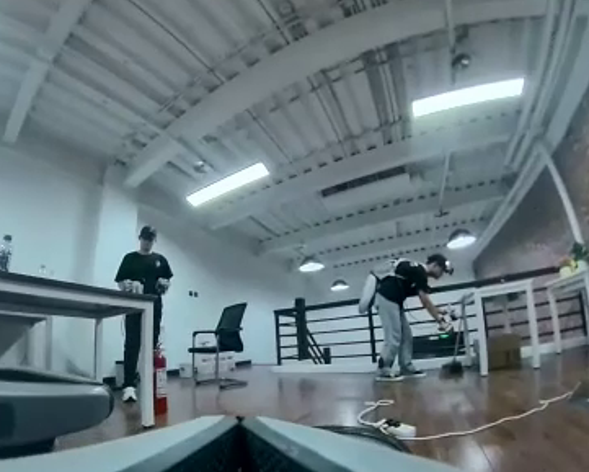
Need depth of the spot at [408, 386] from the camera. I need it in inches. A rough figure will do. 72in
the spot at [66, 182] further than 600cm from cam No
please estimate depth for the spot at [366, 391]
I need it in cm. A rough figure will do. 181cm
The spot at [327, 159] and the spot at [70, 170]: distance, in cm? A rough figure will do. 357cm
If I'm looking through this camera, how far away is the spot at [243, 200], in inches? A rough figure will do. 171in
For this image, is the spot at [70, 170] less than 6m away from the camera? Yes
